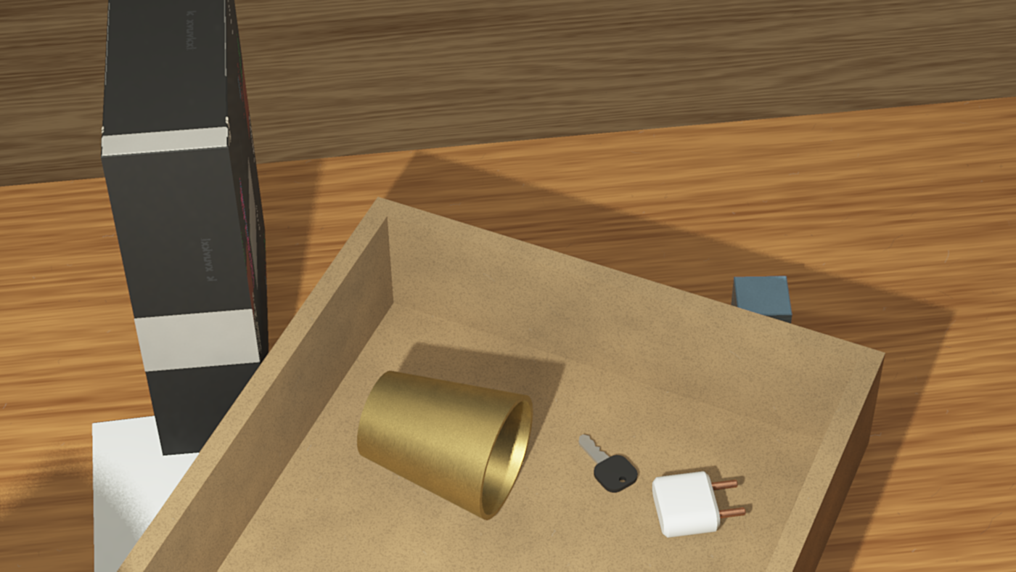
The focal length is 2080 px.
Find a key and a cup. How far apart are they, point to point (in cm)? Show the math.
Key: pixel (609, 467), depth ≈ 113.7 cm
Cup: pixel (448, 438), depth ≈ 107.9 cm
Gap in the image plane ≈ 8.9 cm
Depth gap = 113.7 − 107.9 = 5.8 cm
Total distance = √(gap in the image plane² + depth gap²) = √(8.9² + 5.8²) = 10.6 cm
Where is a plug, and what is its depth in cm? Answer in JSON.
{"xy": [690, 504], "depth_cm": 110.3}
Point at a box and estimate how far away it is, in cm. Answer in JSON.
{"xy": [186, 207], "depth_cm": 101.6}
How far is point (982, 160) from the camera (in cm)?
131.2
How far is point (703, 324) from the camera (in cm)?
112.8
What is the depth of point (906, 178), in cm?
130.1
